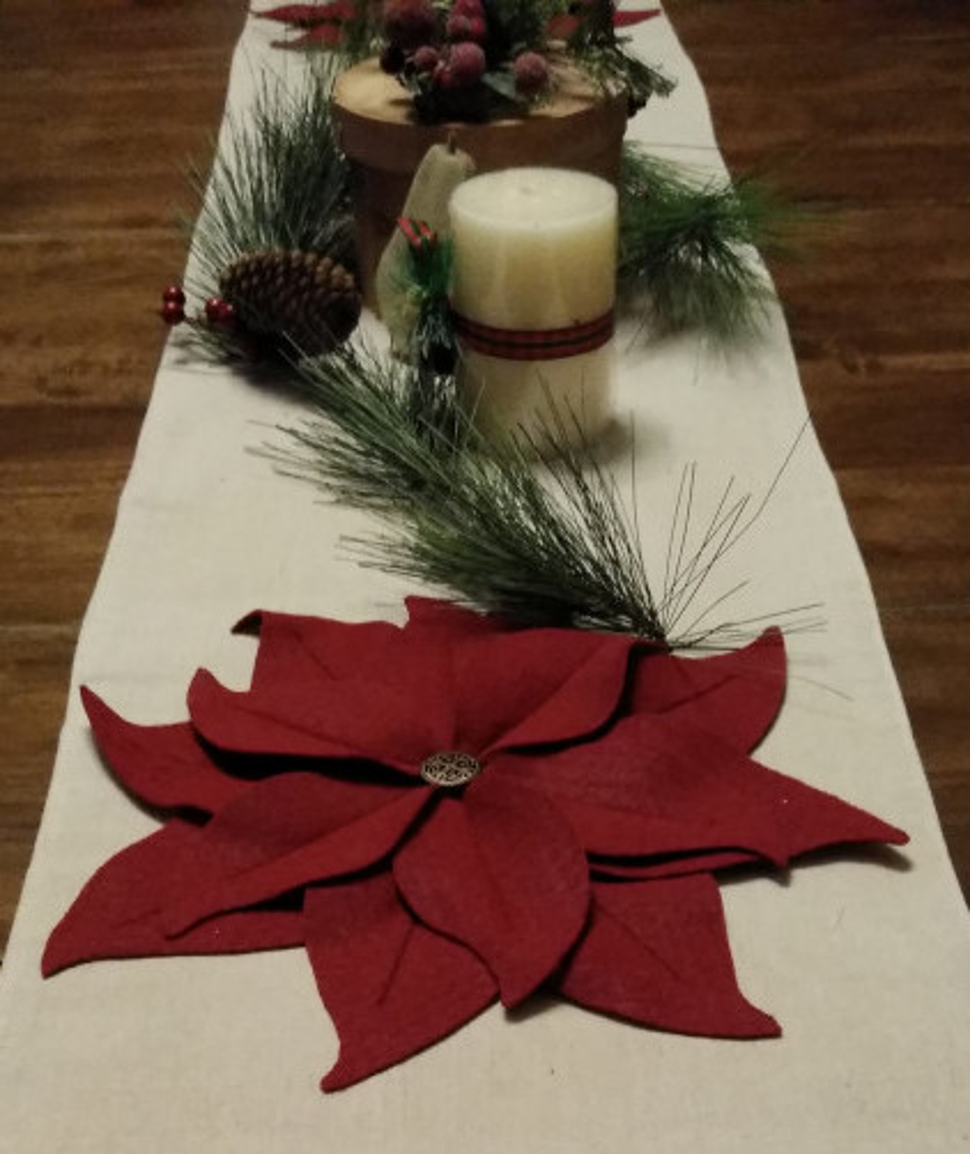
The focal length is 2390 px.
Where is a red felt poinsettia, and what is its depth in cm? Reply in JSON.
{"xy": [458, 821], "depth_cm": 89.9}
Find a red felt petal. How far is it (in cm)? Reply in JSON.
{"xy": [688, 798], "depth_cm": 91.2}
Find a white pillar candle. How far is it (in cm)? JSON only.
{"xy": [536, 297], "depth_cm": 109.5}
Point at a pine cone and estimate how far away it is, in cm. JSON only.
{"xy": [293, 297], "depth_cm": 120.0}
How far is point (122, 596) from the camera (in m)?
1.06
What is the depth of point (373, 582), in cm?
106.3
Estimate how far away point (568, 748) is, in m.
0.93
